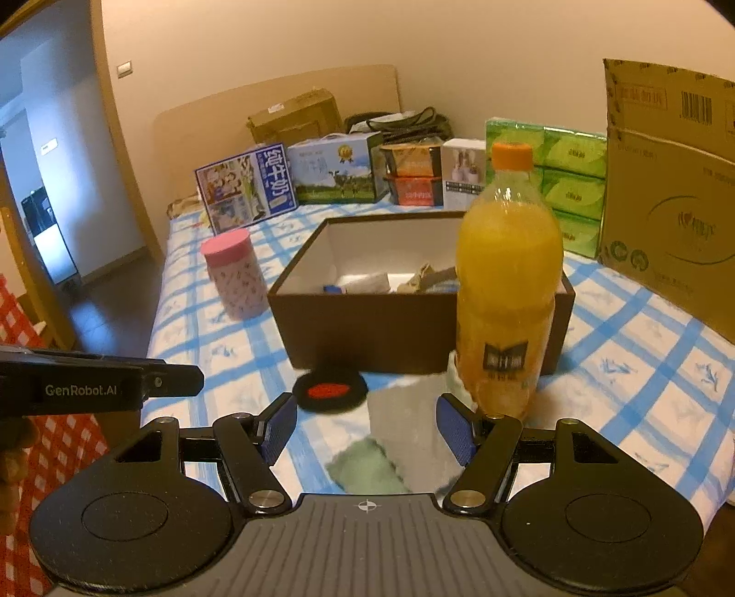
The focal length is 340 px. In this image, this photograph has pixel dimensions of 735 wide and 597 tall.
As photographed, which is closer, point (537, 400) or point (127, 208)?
point (537, 400)

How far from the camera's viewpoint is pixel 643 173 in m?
0.397

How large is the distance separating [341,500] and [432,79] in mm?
1911

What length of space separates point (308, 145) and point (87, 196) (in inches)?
96.23

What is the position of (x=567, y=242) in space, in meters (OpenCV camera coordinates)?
(0.411, -0.152, 0.608)

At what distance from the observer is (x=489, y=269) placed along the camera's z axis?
0.235 m

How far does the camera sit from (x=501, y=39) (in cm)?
96.1

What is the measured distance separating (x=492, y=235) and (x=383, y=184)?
853mm

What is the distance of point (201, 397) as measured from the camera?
1.401 feet

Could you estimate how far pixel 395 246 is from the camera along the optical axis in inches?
22.92

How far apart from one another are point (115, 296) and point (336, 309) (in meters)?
2.493

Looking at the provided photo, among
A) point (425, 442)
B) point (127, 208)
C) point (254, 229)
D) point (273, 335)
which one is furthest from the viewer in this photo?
point (127, 208)

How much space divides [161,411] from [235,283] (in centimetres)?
23.8

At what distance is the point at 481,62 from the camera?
3.685 feet

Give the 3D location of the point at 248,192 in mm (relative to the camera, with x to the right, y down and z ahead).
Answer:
(-359, -375, 948)

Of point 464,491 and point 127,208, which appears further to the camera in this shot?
point 127,208

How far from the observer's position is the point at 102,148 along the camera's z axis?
189.2 centimetres

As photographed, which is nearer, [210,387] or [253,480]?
[253,480]

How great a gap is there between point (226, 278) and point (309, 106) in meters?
1.284

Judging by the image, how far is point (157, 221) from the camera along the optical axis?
155.4 centimetres

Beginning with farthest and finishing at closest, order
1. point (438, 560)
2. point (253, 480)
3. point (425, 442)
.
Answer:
point (425, 442), point (253, 480), point (438, 560)

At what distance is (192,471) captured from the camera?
322mm

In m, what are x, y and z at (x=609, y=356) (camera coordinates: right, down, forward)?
(0.326, 0.053, 0.377)
